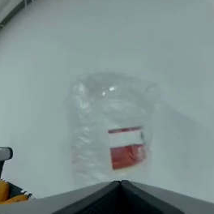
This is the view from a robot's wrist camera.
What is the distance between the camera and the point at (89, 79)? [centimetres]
36.6 cm
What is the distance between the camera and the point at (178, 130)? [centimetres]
44.6 cm
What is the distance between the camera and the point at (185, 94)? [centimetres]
45.8 cm
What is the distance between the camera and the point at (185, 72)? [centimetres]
47.2 cm
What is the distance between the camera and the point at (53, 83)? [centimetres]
72.8 cm
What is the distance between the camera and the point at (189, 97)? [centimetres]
45.0 cm
